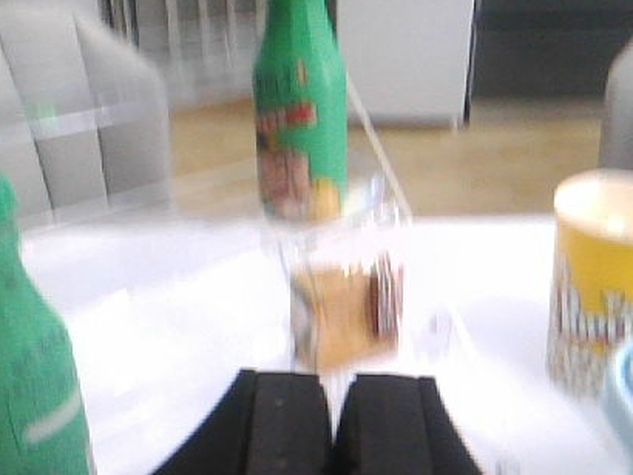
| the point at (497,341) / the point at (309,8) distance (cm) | 40.4 |
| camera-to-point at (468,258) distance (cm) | 88.7 |
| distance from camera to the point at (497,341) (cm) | 74.4 |
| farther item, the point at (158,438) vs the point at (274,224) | point at (158,438) |
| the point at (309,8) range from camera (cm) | 48.4 |
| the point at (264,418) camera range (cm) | 10.0 |
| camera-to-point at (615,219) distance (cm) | 64.3 |
